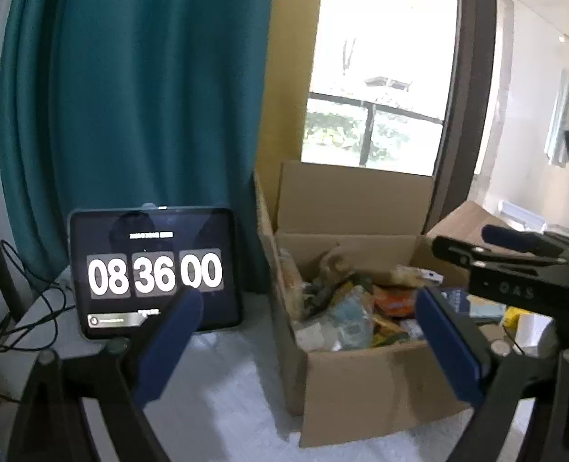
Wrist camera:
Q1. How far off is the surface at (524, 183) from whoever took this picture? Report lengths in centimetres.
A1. It's 181.5 centimetres away.

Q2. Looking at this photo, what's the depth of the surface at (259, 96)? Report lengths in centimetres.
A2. That's 29.2 centimetres.

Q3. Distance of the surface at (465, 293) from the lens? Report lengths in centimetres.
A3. It's roughly 31.5 centimetres from the lens.

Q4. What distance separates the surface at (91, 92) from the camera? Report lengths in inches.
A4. Depth: 11.0 inches.

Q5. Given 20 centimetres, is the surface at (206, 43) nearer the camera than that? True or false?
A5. false

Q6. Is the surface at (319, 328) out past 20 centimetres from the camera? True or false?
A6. true

